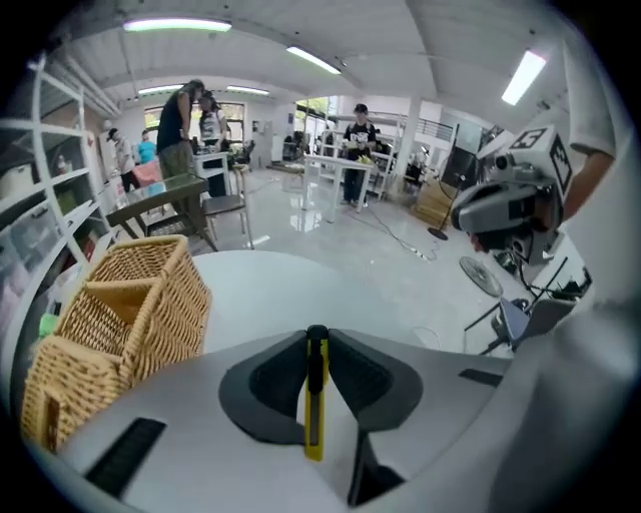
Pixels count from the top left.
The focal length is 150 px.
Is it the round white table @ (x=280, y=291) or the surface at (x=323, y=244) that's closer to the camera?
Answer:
The round white table @ (x=280, y=291).
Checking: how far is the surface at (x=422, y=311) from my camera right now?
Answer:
3.3 ft.
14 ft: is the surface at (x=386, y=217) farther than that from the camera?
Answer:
No.
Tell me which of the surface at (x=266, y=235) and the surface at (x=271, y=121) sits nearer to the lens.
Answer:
The surface at (x=266, y=235).
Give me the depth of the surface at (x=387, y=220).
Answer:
7.5 ft.
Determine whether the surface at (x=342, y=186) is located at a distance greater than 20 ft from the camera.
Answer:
No.
